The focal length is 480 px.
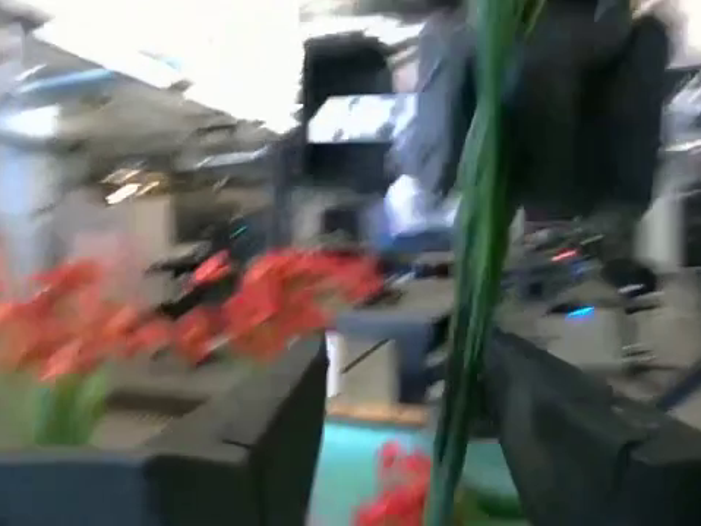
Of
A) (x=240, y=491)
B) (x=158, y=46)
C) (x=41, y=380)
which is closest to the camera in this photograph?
(x=240, y=491)

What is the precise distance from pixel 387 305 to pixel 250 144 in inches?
135.54

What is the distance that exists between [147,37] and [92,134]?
38.96 inches

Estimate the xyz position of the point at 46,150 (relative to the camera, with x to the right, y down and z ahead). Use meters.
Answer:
(-2.585, -0.959, 4.082)

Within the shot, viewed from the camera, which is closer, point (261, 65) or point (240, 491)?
point (240, 491)

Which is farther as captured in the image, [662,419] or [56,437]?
[56,437]

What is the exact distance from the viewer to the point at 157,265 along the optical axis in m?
4.169

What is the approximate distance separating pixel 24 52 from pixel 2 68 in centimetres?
21.4

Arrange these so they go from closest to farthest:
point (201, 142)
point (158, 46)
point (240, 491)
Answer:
point (240, 491)
point (158, 46)
point (201, 142)

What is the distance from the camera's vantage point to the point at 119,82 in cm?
400.5

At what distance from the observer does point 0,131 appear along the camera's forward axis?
13.062 ft

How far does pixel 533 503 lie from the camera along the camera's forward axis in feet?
0.263

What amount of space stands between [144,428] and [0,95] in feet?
9.864

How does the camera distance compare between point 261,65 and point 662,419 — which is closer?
point 662,419

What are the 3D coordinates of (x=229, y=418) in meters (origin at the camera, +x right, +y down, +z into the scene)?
(-0.017, 0.021, 0.066)

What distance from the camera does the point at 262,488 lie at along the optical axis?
0.061 metres

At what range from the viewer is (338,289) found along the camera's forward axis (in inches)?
14.97

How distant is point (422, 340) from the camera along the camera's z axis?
949 mm

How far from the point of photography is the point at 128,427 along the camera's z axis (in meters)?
2.907

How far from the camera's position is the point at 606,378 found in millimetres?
809

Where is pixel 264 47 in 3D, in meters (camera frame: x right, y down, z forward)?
(-0.674, -1.691, 3.743)

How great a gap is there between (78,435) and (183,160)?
4.213 metres

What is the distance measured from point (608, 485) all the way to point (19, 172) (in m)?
4.974
